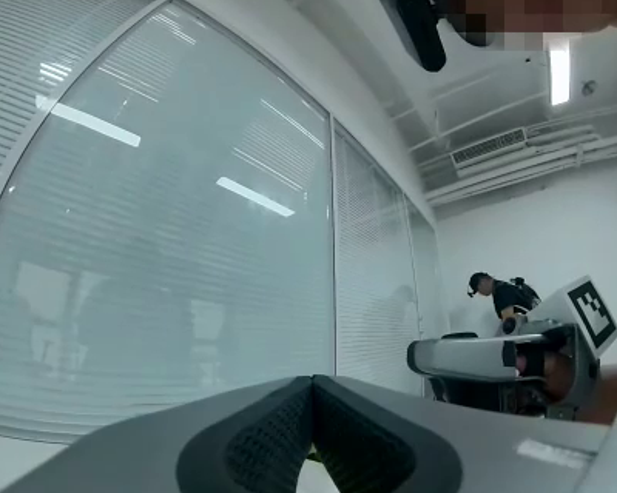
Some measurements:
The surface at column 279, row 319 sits 28.8 inches from the camera.
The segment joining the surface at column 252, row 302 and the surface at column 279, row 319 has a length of 4.6 inches.
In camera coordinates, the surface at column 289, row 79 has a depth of 44.4 inches.
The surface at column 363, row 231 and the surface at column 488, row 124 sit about 99.8 inches from each other.
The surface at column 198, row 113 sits 26.6 inches from the camera.
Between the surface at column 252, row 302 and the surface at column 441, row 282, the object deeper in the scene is the surface at column 441, row 282.
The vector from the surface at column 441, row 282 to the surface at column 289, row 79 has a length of 101.4 inches.
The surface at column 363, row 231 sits 50.3 inches from the camera.
